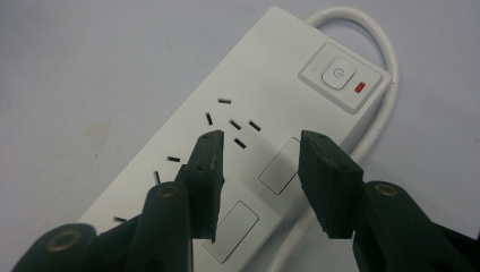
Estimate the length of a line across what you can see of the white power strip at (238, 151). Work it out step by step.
True size ≈ 8.4 cm
Edges: (184, 102), (293, 201)
Size in pixels = √((293 - 184)² + (201 - 102)²) = 147 px
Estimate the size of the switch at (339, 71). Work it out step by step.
True size ≈ 1.8 cm
Edges: (329, 86), (347, 61)
Size in pixels = √((347 - 329)² + (86 - 61)²) = 31 px
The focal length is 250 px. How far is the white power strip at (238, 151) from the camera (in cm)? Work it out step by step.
Distance = focal length · true size / size in pixels = 250 · 8.4 / 147 = 14.3 cm
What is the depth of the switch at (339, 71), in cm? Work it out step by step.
Distance = focal length · true size / size in pixels = 250 · 1.8 / 31 = 14.5 cm
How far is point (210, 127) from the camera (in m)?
0.142
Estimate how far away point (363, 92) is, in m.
0.131
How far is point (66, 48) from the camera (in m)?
0.205
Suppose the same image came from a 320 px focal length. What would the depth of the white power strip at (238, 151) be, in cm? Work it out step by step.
Distance = focal length · true size / size in pixels = 320 · 8.4 / 147 = 18.3 cm
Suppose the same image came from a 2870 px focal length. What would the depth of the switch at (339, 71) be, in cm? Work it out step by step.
Distance = focal length · true size / size in pixels = 2870 · 1.8 / 31 = 166.6 cm
